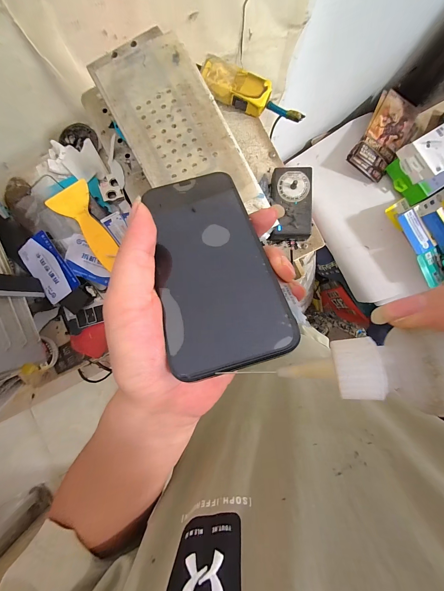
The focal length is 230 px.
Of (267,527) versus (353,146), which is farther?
(353,146)

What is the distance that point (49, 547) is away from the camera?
0.179 m

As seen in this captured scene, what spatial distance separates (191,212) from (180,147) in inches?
3.36

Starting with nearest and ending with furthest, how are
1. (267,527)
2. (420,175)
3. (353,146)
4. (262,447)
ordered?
1. (267,527)
2. (262,447)
3. (420,175)
4. (353,146)

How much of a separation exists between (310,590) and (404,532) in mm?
71

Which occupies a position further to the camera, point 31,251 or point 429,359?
point 31,251

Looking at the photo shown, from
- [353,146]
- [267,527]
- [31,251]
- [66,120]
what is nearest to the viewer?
[267,527]

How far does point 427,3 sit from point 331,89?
206 millimetres

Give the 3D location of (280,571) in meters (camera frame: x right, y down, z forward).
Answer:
(0.037, 0.174, 0.147)

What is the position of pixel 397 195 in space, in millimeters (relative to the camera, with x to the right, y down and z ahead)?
(534, -304, 707)

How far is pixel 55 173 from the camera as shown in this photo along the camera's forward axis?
34.0 centimetres

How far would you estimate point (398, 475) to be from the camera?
0.591ft

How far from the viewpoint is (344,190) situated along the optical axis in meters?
0.757

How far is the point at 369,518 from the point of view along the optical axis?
0.528 feet

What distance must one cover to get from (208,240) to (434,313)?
11.8 cm

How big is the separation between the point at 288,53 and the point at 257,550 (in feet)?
2.319

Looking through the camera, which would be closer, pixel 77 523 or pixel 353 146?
pixel 77 523

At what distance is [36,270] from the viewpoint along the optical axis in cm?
31.2

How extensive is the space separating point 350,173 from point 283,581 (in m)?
0.906

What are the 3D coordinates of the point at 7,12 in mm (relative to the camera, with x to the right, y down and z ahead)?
(-230, -304, 250)

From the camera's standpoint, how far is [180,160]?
205mm

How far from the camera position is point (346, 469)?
0.192 meters

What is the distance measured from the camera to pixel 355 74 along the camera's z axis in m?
0.614
